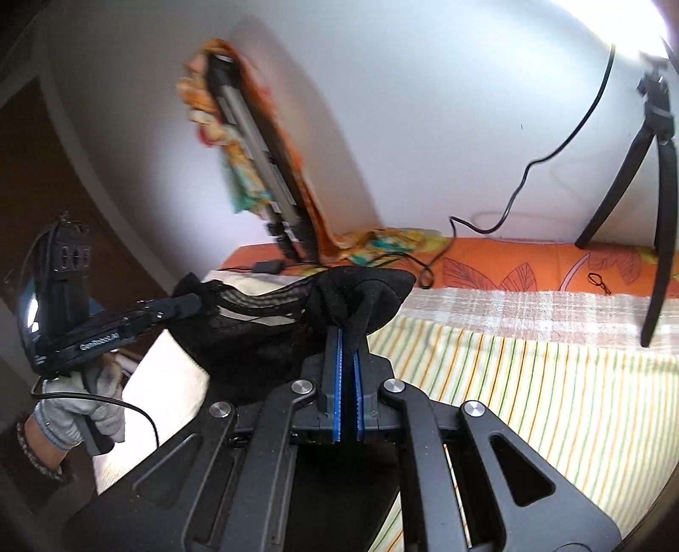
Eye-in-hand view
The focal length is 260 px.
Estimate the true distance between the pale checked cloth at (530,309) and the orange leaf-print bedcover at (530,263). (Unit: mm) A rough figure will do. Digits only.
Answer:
63
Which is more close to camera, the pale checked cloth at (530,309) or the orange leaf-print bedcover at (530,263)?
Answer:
pale checked cloth
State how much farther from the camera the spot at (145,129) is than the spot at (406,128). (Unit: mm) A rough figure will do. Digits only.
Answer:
198
